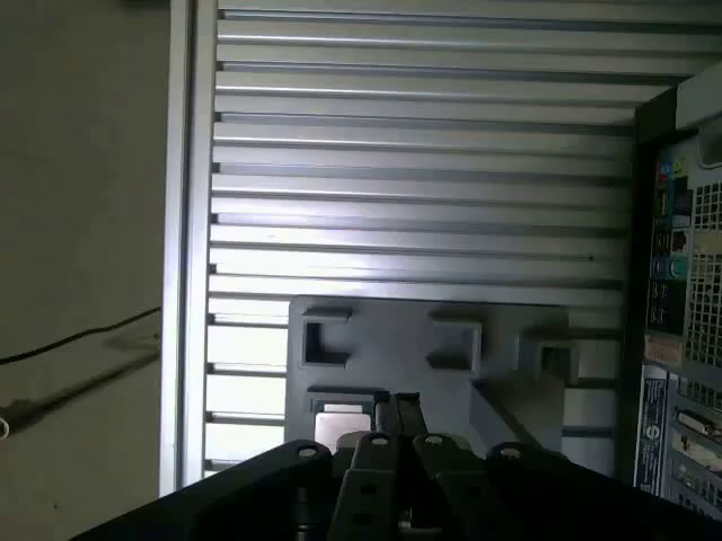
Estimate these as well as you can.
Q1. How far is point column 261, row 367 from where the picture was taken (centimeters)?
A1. About 35.6 centimeters

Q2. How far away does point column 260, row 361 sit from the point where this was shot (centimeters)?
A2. About 35.4 centimeters

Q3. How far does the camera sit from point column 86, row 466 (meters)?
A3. About 1.207 meters

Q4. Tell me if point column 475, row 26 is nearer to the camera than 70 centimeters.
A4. Yes

